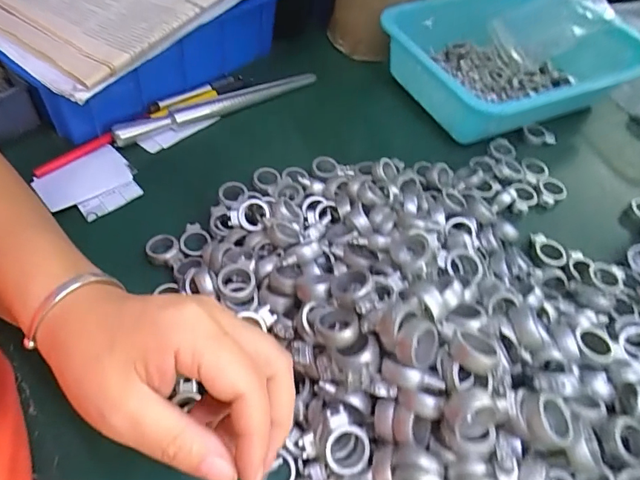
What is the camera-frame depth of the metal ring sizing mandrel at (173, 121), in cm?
47.0
